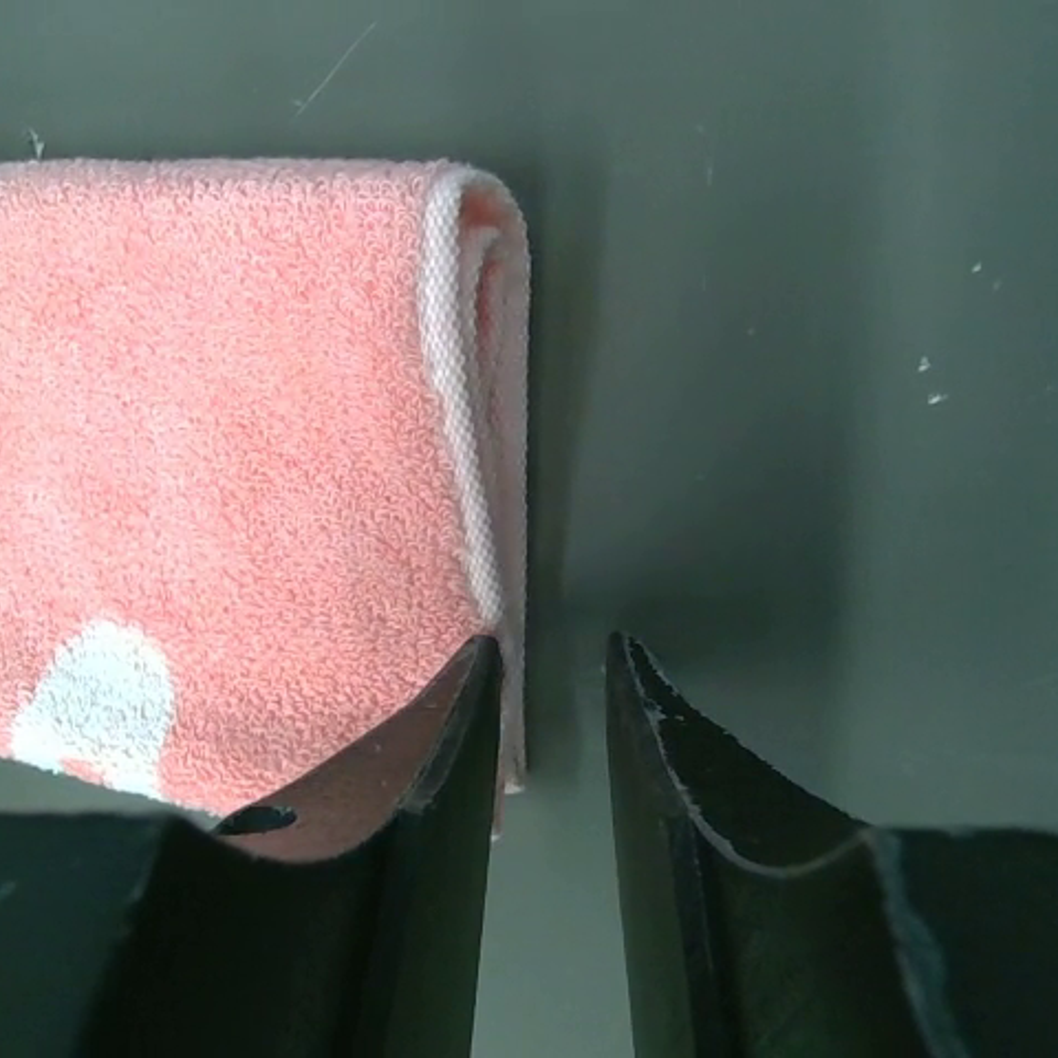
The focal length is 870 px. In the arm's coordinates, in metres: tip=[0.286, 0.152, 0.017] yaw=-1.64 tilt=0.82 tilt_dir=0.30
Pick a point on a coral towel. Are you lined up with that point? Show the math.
Coral towel: at (201, 406)
Where the gripper would land if it went straight down: (565, 646)
Gap right in the image ≈ -0.061 m
Gap up in the image ≈ 0.042 m
Image right, in the arm's axes = (cos(yaw), sin(yaw)) = (cos(-1.64), sin(-1.64)) = (-0.069, -0.998)
Image up, in the arm's axes = (-sin(yaw), cos(yaw)) = (0.998, -0.069)
Move = gap right × image right + gap up × image up = -0.061 × (-0.069, -0.998) + 0.042 × (0.998, -0.069) = (0.046, 0.058) m
Target = tip + move = (0.286, 0.152) + (0.046, 0.058) = (0.332, 0.210) m
Length of the move = √(0.046² + 0.058²) = 0.074 m
Lined up (within 0.02 m)? 0.074 ≥ 0.02, so no
